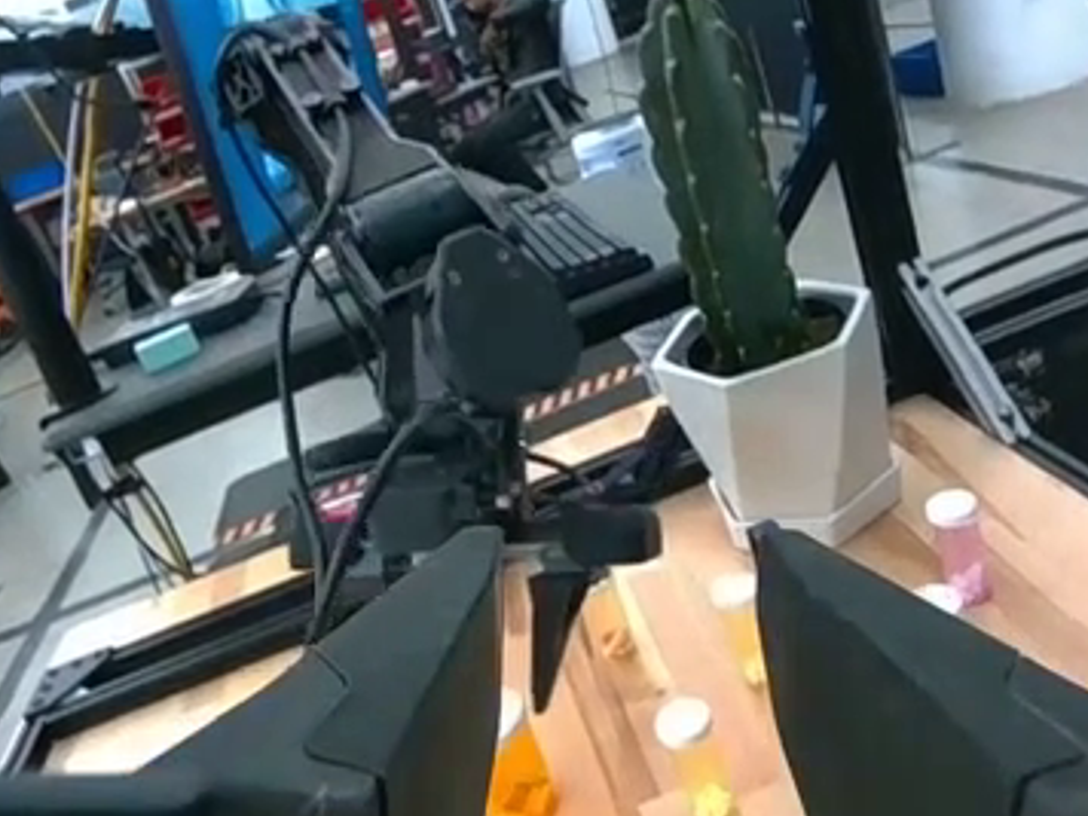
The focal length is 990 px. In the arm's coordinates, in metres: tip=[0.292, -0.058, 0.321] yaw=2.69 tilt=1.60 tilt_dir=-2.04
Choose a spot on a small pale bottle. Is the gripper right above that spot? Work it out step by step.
Small pale bottle: pixel (689, 741)
Spot straight below the gripper: below the picture
Offset right in the picture ≈ -0.023 m
Offset up in the picture ≈ 0.283 m
Picture right, in the arm's axes = (cos(yaw), sin(yaw)) = (cos(2.69), sin(2.69)) = (-0.900, 0.436)
Picture up, in the arm's axes = (-sin(yaw), cos(yaw)) = (-0.436, -0.900)
Move = offset right × picture right + offset up × picture up = -0.023 × (-0.900, 0.436) + 0.283 × (-0.436, -0.900) = (-0.103, -0.265) m
Target = tip + move = (0.292, -0.058) + (-0.103, -0.265) = (0.189, -0.323) m
Length of the move = √((-0.103)² + (-0.265)²) = 0.284 m
Lined up (within 0.02 m)? 0.284 ≥ 0.02, so no
